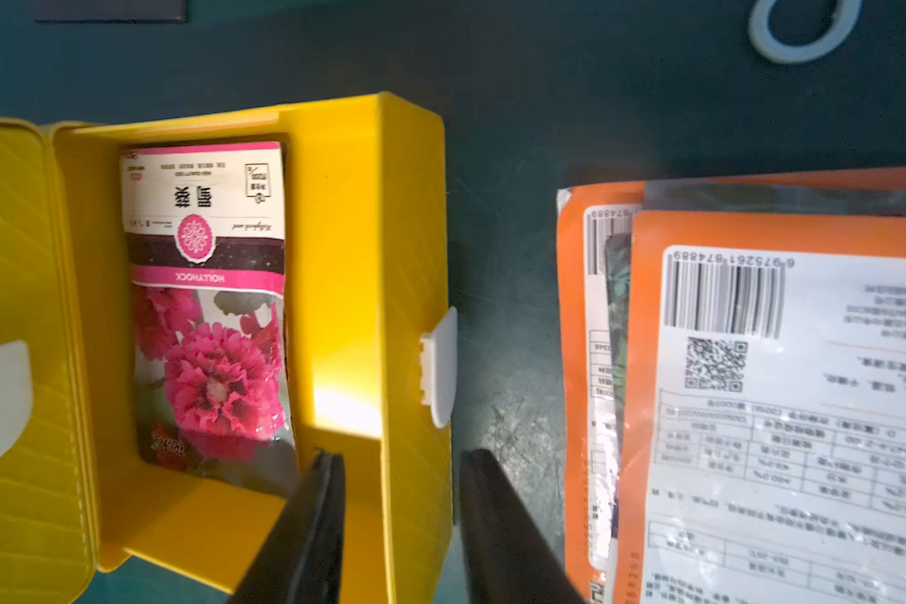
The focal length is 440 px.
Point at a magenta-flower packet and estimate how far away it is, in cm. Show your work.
Pixel: (203, 195)
Edge pixels: (200, 145), (217, 478)
Span in pixels = √((217 - 200)² + (478 - 145)²) = 333 px
True span ≈ 16.6 cm
Depth = focal length · true span / span in pixels = 440 · 16.6 / 333 = 21.9 cm
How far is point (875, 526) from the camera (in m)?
0.136
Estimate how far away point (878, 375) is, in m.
0.130
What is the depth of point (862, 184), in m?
0.136
